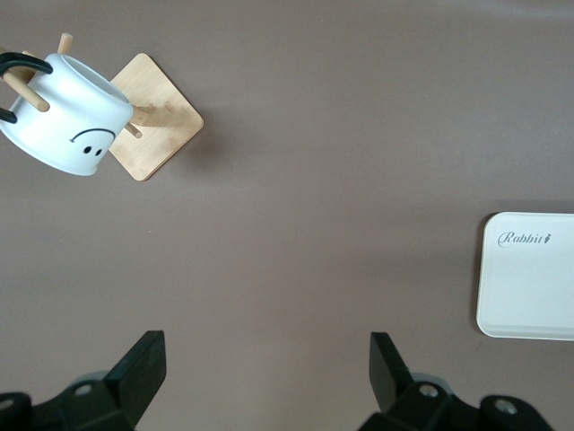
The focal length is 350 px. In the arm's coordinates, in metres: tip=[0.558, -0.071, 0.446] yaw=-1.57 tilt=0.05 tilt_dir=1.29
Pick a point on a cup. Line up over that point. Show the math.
Cup: pixel (70, 136)
Going straight down, the gripper lands at: (297, 235)
Offset right in the picture ≈ -0.204 m
Offset up in the picture ≈ 0.132 m
Picture right, in the arm's axes = (cos(yaw), sin(yaw)) = (cos(-1.57), sin(-1.57)) = (0.001, -1.000)
Picture up, in the arm's axes = (-sin(yaw), cos(yaw)) = (1.000, 0.001)
Move = offset right · picture right + offset up · picture up = -0.204 · (0.001, -1.000) + 0.132 · (1.000, 0.001) = (0.132, 0.204) m
New position = tip + move = (0.558, -0.071) + (0.132, 0.204) = (0.690, 0.133) m
Distance to move = √(0.132² + 0.204²) = 0.243 m
Lined up before the move (within 0.02 m)? 0.243 ≥ 0.02, so no
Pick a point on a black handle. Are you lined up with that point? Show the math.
Black handle: pixel (29, 62)
Going straight down, the gripper lands at: (297, 235)
Offset right in the picture ≈ -0.219 m
Offset up in the picture ≈ 0.192 m
Picture right, in the arm's axes = (cos(yaw), sin(yaw)) = (cos(-1.57), sin(-1.57)) = (0.001, -1.000)
Picture up, in the arm's axes = (-sin(yaw), cos(yaw)) = (1.000, 0.001)
Move = offset right · picture right + offset up · picture up = -0.219 · (0.001, -1.000) + 0.192 · (1.000, 0.001) = (0.192, 0.219) m
New position = tip + move = (0.558, -0.071) + (0.192, 0.219) = (0.750, 0.148) m
Distance to move = √(0.192² + 0.219²) = 0.291 m
Lined up (within 0.02 m)? 0.291 ≥ 0.02, so no
